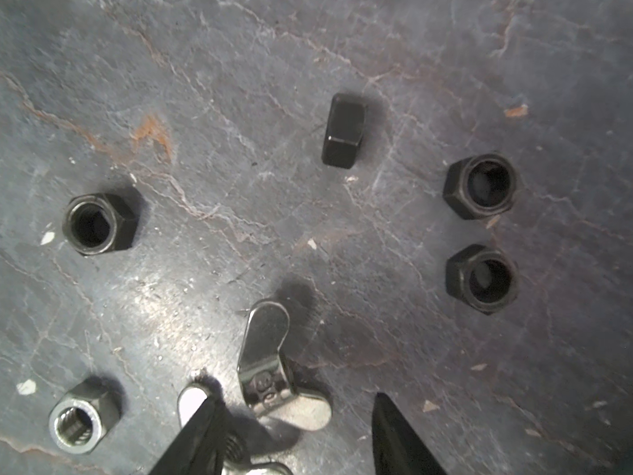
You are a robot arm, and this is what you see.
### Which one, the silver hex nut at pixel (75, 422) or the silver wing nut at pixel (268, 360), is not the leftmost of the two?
The silver wing nut.

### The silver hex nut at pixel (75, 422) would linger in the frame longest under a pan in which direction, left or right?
Left.

